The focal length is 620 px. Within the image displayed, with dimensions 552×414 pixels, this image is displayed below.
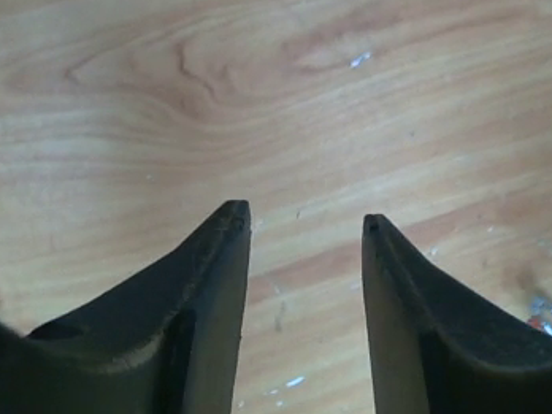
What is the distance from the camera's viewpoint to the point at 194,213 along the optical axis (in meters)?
0.257

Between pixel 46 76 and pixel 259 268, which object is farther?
pixel 259 268

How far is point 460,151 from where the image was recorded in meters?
0.270

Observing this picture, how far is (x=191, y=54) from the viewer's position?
0.761 ft

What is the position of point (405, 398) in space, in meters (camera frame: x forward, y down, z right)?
(0.081, 0.024, 0.017)

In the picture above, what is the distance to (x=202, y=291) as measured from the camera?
0.095 meters

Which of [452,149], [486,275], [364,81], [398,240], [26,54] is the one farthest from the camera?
[486,275]

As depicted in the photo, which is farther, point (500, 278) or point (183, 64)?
point (500, 278)

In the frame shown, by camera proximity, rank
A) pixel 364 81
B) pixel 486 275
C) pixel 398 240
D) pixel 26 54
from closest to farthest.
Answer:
pixel 398 240, pixel 26 54, pixel 364 81, pixel 486 275

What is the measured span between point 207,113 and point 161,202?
0.041m

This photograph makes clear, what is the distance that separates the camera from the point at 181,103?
238 mm

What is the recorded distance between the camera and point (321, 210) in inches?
10.53

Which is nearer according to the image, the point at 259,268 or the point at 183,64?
the point at 183,64

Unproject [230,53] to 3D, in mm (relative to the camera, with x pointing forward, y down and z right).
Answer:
(234, -59, -17)

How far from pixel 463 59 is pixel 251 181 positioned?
0.103 meters

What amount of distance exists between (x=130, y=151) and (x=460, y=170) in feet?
0.467

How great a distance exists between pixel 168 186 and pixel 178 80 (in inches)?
1.69

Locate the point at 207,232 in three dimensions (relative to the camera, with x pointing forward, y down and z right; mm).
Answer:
(125, 5, -14)

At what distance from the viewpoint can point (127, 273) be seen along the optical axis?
0.261 m

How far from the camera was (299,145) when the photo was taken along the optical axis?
25.4 cm

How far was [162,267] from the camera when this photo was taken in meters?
0.105

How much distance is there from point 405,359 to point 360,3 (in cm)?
18.5

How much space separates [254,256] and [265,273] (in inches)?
0.40
